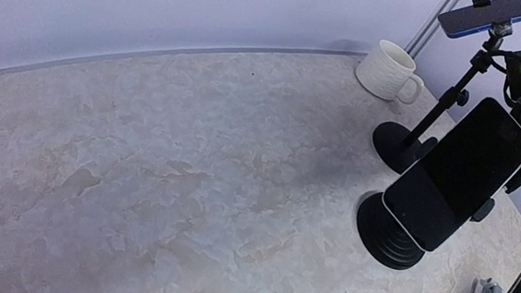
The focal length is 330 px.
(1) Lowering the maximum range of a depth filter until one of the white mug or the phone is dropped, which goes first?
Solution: The white mug
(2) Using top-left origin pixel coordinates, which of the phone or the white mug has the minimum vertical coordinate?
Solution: The white mug
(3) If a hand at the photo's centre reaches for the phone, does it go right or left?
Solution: Right
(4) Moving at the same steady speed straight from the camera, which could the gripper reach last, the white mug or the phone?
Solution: The white mug
